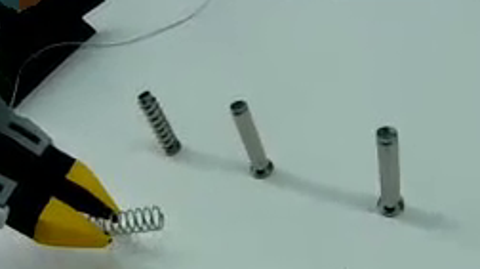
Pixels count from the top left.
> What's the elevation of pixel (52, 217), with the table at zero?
It's 60 millimeters up.
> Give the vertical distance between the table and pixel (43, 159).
It's 76 millimeters up.
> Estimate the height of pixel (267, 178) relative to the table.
Its height is 0 millimeters.
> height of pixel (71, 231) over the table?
Its height is 48 millimeters.
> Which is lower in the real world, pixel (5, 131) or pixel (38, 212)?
It's pixel (38, 212).
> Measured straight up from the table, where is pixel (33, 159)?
It's 79 millimeters up.
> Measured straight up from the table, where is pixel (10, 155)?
It's 88 millimeters up.
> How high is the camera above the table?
The camera is at 191 millimeters.
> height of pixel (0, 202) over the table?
Its height is 86 millimeters.
